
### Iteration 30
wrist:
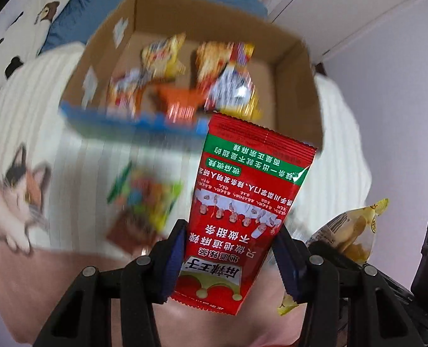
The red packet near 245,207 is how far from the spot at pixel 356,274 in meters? about 0.066 meters

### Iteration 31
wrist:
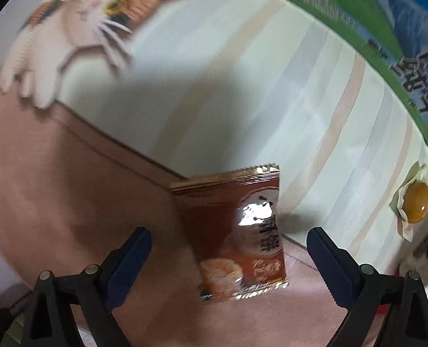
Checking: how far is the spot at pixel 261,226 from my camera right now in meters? about 0.105 meters
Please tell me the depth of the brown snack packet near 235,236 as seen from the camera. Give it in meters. about 0.105 meters
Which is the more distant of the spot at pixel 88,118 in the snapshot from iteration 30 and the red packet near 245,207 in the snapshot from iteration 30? the spot at pixel 88,118 in the snapshot from iteration 30
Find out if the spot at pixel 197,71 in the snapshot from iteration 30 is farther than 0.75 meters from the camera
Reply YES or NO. NO
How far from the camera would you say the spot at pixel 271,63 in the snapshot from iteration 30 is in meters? about 0.357 meters
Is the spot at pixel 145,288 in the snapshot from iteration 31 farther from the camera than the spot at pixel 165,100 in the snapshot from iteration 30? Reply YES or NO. NO
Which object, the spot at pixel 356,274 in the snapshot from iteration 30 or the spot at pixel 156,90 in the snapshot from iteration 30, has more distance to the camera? the spot at pixel 156,90 in the snapshot from iteration 30
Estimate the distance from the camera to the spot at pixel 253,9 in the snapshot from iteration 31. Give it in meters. about 0.096 meters
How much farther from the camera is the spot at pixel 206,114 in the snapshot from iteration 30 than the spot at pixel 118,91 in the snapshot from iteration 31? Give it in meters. 0.183 meters
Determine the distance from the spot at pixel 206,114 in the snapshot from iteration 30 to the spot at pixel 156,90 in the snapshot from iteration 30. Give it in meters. about 0.090 meters
